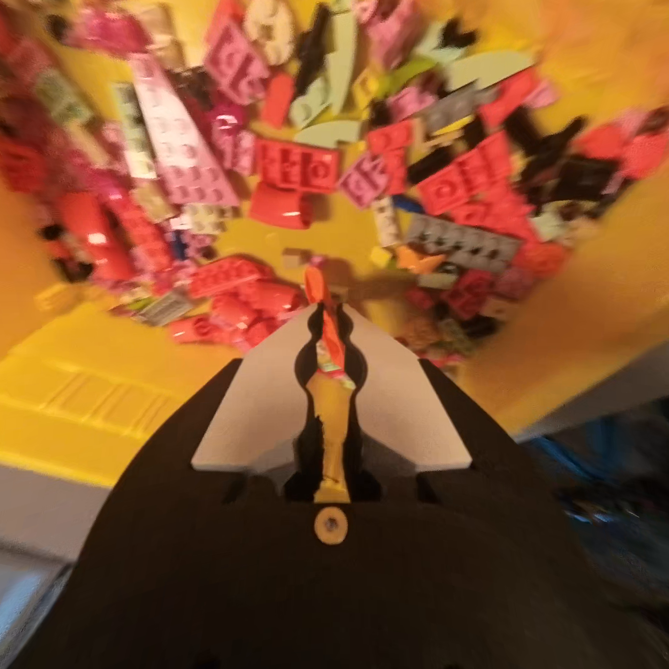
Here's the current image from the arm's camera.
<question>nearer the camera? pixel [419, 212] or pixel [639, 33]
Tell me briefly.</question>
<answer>Looking at pixel [419, 212] and pixel [639, 33], the camera sits closer to pixel [639, 33].</answer>
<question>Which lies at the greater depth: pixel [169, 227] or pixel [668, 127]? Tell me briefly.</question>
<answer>Of pixel [169, 227] and pixel [668, 127], the one sitting further away is pixel [169, 227].</answer>
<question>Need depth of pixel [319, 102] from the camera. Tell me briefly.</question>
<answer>Along the camera's viewing axis, pixel [319, 102] is 101 mm out.</answer>
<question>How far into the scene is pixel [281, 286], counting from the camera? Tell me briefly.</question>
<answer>Pixel [281, 286] is at a depth of 155 mm.</answer>
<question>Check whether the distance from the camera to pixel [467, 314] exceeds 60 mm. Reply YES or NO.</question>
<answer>YES</answer>
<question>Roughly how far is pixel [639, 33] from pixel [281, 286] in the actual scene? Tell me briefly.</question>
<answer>Measured point to point, pixel [639, 33] and pixel [281, 286] are 148 mm apart.</answer>
